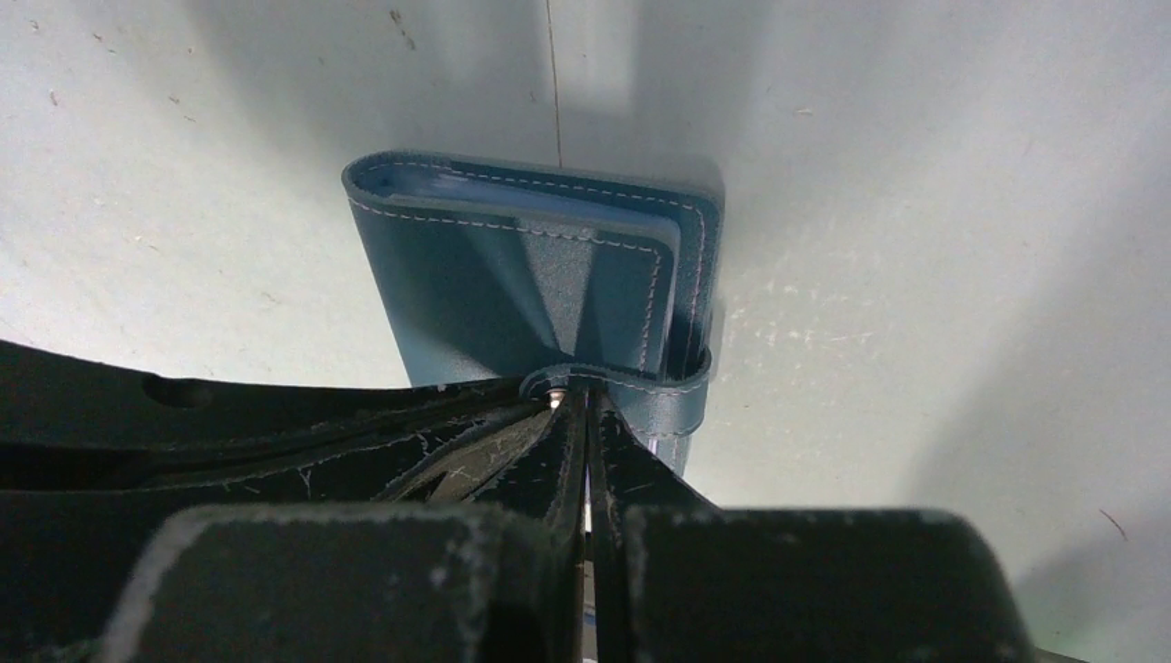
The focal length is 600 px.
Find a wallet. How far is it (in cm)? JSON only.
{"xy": [543, 265], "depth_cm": 12.3}
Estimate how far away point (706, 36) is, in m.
0.097
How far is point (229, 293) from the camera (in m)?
0.188
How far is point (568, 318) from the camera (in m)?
0.131
